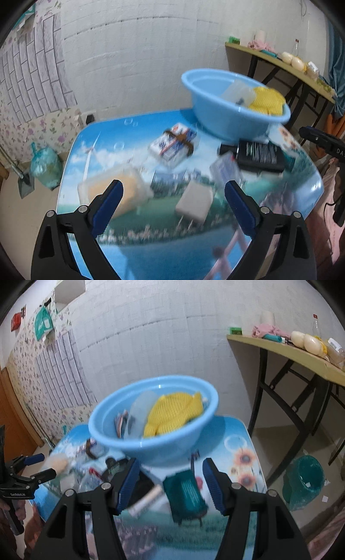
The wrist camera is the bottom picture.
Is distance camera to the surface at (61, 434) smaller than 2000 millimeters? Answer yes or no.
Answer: Yes
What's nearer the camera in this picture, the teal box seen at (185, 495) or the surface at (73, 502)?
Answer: That would be the surface at (73, 502).
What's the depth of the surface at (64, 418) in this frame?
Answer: Close to 100.9 centimeters.
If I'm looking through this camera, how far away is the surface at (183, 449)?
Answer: 22.6 centimeters or so.
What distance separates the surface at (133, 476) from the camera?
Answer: Close to 10.0 centimeters.
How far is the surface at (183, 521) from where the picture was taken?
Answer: Roughly 14.8 centimeters.
